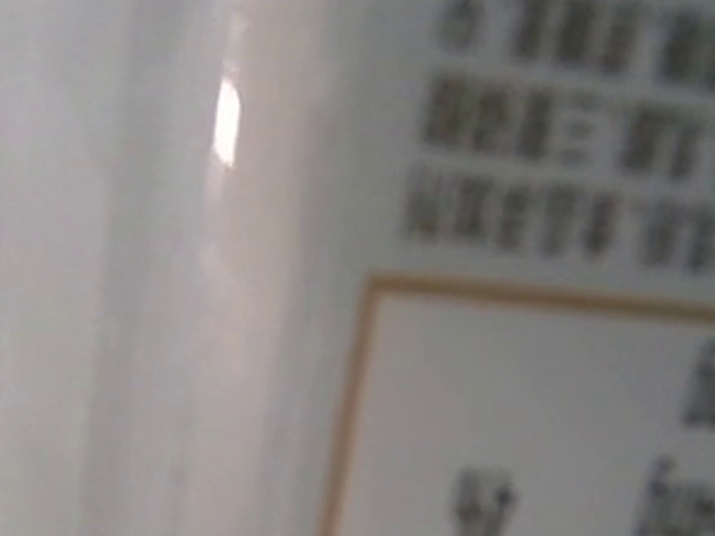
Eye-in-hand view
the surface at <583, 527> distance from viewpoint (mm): 43
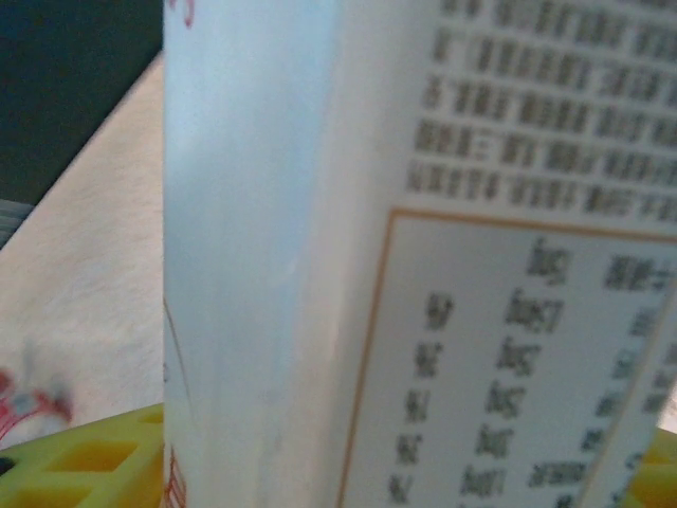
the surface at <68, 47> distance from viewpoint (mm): 361
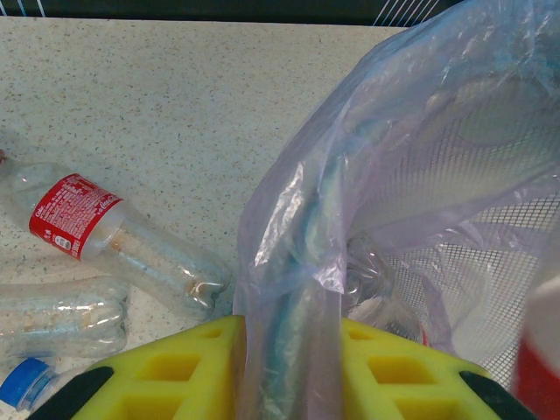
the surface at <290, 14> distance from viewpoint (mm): 516
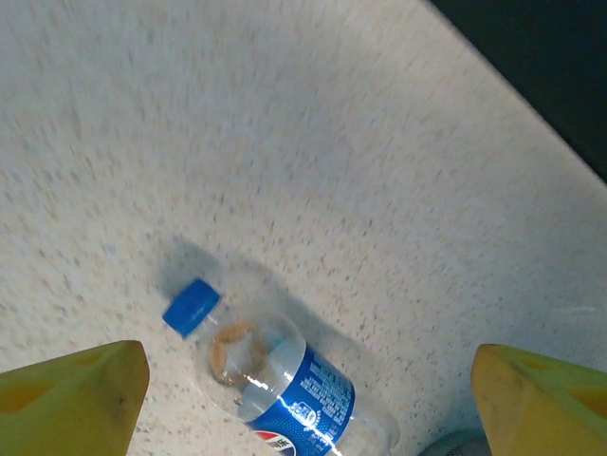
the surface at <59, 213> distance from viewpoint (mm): 205
